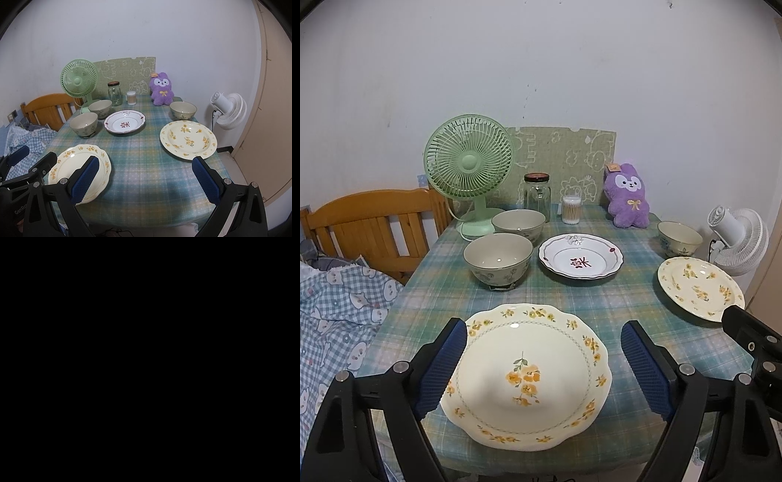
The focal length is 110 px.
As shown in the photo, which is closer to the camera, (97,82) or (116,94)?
(97,82)

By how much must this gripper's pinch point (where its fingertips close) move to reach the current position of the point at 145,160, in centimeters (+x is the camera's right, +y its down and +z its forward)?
(-0.2, 7.1, 20.4)

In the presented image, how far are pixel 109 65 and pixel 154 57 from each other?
296 millimetres

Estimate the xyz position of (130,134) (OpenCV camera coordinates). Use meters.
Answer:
(-0.059, 0.038, 0.436)

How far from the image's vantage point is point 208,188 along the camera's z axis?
6.8 cm

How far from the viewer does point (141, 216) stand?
190 millimetres

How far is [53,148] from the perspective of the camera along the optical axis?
0.36 meters

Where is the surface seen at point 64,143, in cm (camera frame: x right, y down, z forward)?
(-34.6, 8.0, 38.8)

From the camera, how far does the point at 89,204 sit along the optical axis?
0.21 m

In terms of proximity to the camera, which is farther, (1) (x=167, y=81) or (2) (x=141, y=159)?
(1) (x=167, y=81)

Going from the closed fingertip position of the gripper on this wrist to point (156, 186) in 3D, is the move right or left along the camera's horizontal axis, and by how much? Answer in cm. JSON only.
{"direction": "right", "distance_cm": 2.8}

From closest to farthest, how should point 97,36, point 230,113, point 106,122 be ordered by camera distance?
point 106,122 < point 97,36 < point 230,113

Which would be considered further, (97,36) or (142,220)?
(97,36)

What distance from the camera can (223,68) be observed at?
2.086 feet

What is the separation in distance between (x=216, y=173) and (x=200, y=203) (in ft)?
0.70

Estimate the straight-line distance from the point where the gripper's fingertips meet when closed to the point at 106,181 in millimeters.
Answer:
173

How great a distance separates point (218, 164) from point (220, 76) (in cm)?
73.0

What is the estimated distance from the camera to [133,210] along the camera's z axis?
20.3 cm

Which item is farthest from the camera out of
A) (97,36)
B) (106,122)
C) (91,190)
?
(97,36)

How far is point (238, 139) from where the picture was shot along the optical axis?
105.7 centimetres

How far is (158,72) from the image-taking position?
26.88 inches

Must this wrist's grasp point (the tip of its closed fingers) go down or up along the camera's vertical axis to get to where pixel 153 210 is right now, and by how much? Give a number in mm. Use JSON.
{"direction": "down", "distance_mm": 160}

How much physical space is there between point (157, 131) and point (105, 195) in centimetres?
30.3

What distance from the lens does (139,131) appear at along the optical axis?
1.493ft

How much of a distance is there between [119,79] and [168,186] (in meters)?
0.69

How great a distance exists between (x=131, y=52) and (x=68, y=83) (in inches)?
16.77

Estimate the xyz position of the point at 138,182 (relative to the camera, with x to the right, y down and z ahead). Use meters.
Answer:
(-0.017, 0.153, 0.269)
